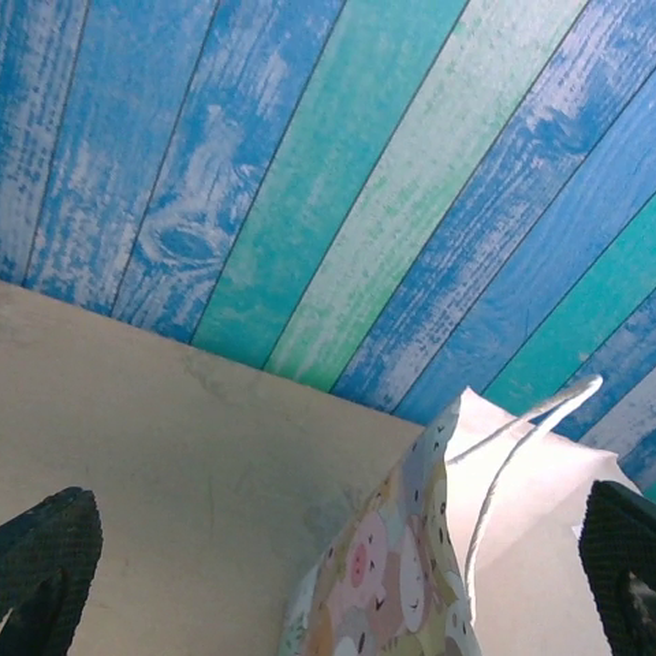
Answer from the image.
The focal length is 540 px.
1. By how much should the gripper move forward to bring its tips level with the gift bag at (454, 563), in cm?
7.3 cm
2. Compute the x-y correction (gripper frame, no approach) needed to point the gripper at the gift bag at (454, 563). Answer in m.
0.045 m to the right, 0.103 m down
